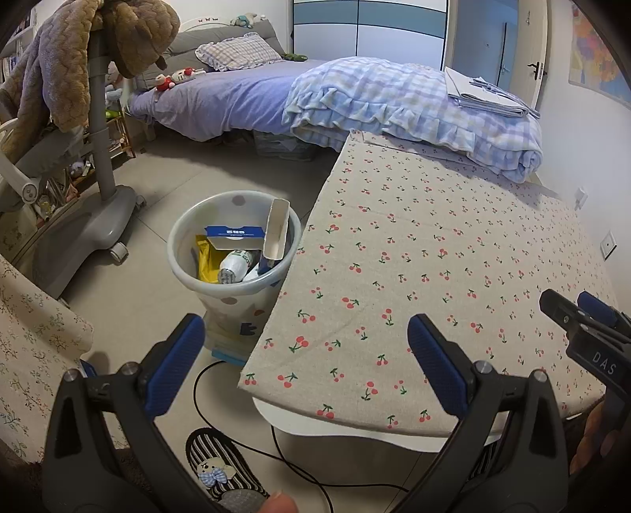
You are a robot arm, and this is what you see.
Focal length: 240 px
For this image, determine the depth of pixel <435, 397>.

Roughly 164mm.

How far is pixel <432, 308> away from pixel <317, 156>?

It comes to 995mm.

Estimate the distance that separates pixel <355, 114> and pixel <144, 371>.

It comes to 617mm.

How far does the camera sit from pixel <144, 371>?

Depth: 61mm.

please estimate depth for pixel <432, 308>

229mm, roughly.

